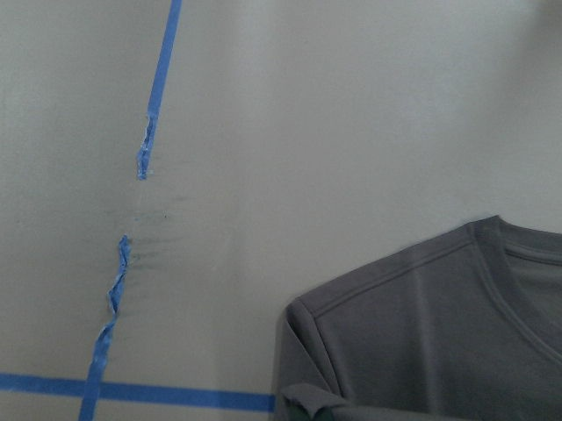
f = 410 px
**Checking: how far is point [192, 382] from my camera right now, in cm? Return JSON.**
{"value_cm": 25.8}

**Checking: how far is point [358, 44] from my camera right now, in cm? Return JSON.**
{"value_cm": 35.7}

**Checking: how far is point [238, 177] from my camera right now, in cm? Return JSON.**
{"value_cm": 31.0}

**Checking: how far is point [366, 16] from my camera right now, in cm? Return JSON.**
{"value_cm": 36.9}

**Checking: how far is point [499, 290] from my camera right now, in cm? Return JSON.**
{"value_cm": 27.8}

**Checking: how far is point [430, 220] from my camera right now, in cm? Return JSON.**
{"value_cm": 29.8}

